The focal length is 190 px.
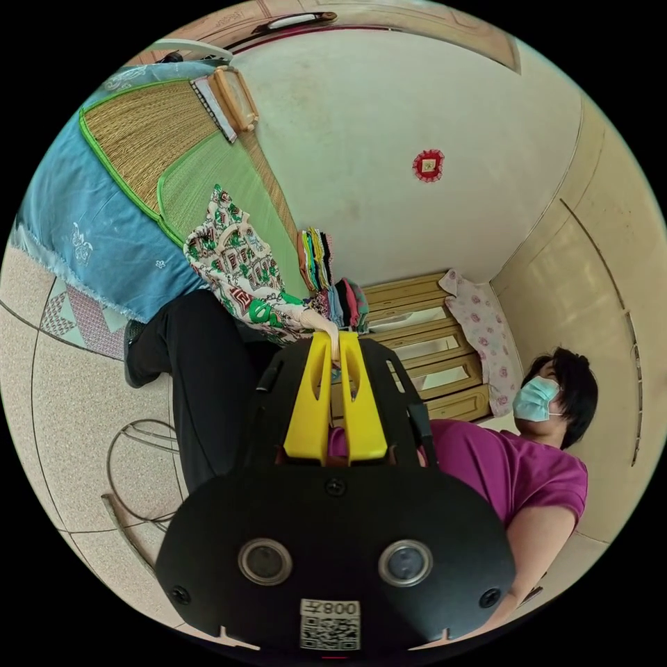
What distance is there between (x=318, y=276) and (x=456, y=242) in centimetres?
195.9

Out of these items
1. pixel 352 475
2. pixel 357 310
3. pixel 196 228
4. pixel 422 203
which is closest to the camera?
pixel 352 475

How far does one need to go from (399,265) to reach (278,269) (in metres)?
1.997

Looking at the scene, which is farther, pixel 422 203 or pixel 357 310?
pixel 357 310

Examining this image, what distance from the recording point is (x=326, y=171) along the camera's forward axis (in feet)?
4.133

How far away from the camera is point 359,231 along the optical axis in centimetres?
193.1

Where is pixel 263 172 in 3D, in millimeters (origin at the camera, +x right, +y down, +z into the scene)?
(-510, -1140, 998)

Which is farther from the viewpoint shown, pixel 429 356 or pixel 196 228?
pixel 429 356

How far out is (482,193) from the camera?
1389 mm

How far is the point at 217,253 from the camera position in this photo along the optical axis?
0.525 meters

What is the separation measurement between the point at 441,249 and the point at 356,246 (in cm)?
121.8

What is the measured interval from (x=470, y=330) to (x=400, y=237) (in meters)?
1.534

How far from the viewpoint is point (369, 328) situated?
9.282 ft

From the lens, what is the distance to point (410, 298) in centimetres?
270.1

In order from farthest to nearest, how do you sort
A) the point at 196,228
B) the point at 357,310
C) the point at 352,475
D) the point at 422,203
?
the point at 357,310, the point at 422,203, the point at 196,228, the point at 352,475

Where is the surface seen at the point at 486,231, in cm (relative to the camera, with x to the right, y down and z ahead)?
(200.7, -142.4, 191.9)

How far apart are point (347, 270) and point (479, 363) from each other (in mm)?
2199

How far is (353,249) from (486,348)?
2140 millimetres

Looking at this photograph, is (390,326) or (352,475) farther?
(390,326)

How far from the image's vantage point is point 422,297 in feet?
8.744

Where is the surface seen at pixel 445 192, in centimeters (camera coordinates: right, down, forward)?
(108.6, -146.0, 145.7)

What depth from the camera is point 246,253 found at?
0.733 metres

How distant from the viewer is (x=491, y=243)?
2127 mm
